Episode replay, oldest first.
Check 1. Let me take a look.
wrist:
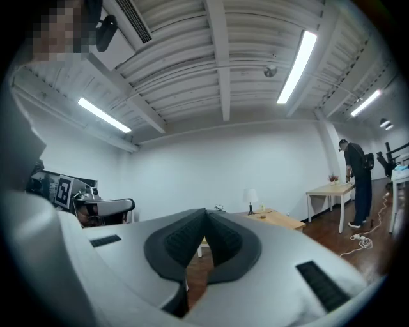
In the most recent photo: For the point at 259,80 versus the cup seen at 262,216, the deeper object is the point at 259,80.
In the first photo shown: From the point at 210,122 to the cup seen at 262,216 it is 181 cm.
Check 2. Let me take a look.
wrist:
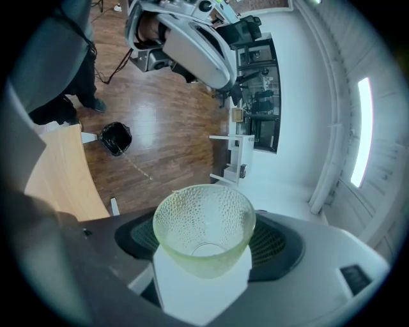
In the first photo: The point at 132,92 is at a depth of 114 cm.
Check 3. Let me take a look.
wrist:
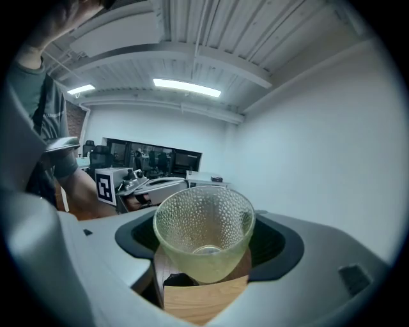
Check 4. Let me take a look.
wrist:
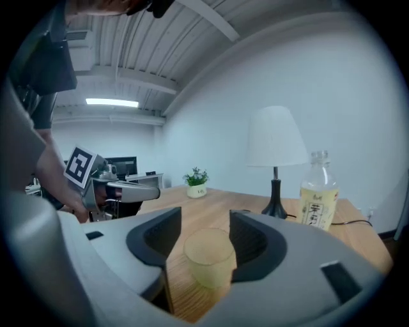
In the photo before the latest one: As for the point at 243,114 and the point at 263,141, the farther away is the point at 243,114.
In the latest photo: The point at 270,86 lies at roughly 63 cm from the camera.
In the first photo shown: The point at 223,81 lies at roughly 102 cm from the camera.
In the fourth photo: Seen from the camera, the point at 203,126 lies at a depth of 136 cm.
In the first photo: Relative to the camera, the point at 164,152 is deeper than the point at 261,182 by 58 cm.
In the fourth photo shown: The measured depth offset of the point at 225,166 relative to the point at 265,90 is 46 cm.
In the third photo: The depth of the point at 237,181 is 197 cm.
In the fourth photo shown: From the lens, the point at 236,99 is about 92 cm away.
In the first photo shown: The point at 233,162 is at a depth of 172 cm.
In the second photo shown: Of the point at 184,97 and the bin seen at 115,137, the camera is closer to the bin seen at 115,137.
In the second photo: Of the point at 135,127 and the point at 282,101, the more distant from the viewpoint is the point at 282,101.
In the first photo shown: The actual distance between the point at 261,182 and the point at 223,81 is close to 166 cm.
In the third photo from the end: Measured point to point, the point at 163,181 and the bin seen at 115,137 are 73 cm apart.
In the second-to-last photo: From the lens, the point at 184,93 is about 210 cm away.
